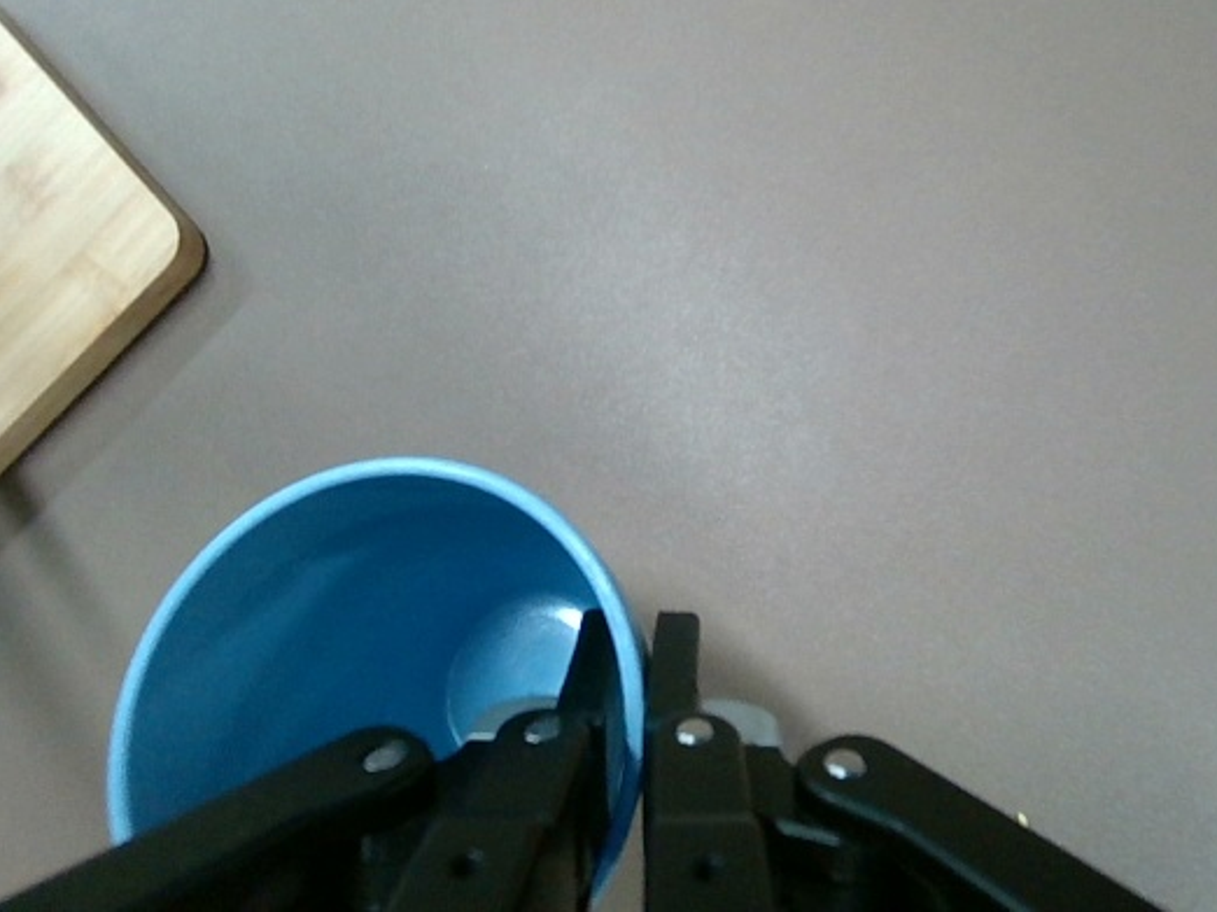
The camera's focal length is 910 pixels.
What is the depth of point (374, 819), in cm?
10.4
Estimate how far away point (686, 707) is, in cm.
12.8
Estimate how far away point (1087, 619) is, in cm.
22.6
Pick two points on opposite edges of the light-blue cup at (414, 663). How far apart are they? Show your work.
Physical size ~ 7.9 cm
Edges: (143, 637), (642, 685)
Apparent size = sqrt((642 - 143)**2 + (685 - 637)**2) = 501 px
